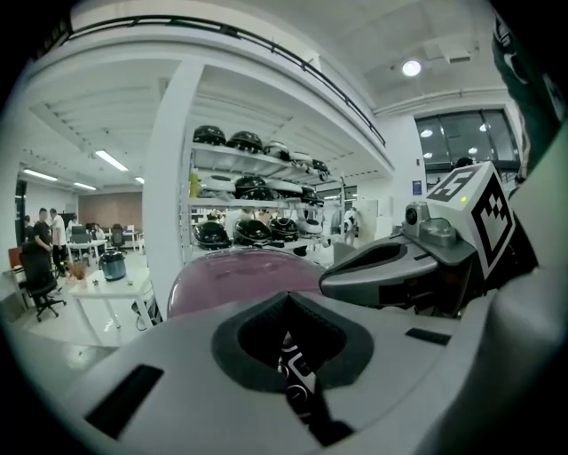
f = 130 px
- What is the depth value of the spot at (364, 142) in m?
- 2.14 m.
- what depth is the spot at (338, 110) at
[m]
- 1.58 m.
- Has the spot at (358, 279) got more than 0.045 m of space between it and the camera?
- Yep.
